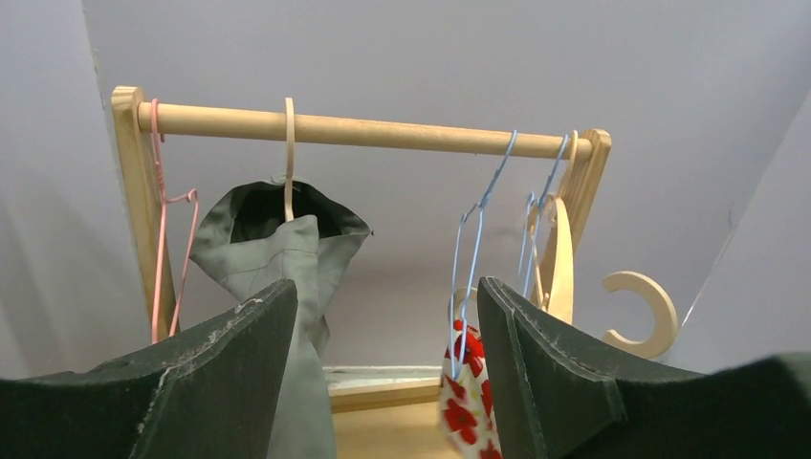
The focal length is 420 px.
Relative to the gripper, the grey garment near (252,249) is on the left.
The grey garment has a depth from the camera of forty-two centimetres.
